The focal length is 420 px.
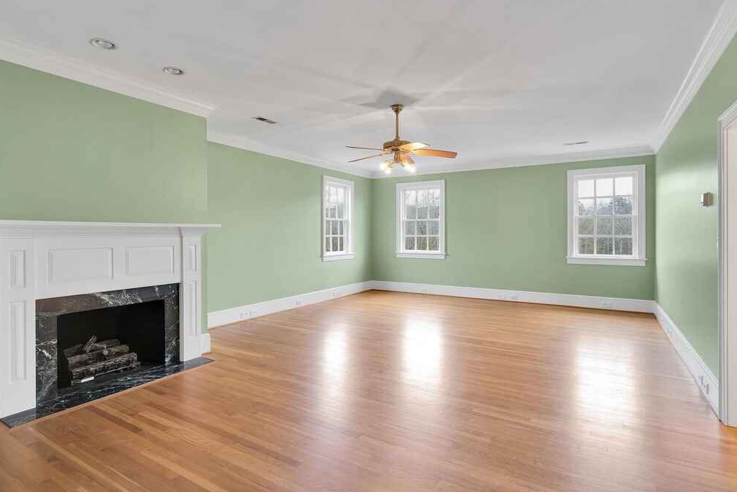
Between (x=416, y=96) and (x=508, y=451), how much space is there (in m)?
3.11

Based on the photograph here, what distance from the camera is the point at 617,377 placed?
155 inches

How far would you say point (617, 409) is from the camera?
321 cm

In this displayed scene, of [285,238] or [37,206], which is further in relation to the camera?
[285,238]

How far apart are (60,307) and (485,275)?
267 inches

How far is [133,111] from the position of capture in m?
3.70

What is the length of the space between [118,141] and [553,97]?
163 inches

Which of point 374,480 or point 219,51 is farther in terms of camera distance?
point 219,51

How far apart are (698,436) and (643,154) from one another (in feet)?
17.3

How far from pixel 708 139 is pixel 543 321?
3487 millimetres

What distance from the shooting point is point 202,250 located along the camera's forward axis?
444cm

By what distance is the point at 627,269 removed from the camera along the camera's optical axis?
23.1ft

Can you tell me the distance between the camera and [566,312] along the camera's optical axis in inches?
273

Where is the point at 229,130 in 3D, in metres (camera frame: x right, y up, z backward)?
(-1.85, 1.52, -5.43)

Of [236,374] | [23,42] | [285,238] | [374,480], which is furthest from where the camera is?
[285,238]

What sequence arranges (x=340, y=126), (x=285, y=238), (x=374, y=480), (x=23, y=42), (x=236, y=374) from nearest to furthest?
1. (x=374, y=480)
2. (x=23, y=42)
3. (x=236, y=374)
4. (x=340, y=126)
5. (x=285, y=238)

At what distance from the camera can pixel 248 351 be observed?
452cm

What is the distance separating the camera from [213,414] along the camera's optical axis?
9.75ft

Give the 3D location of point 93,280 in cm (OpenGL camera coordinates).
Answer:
(-227, -28, -335)

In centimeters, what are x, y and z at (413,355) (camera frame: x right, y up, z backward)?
(46, -115, -448)

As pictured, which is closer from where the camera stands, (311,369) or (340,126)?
(311,369)

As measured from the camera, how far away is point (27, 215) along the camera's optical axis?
9.91 feet

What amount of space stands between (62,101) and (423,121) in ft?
11.9
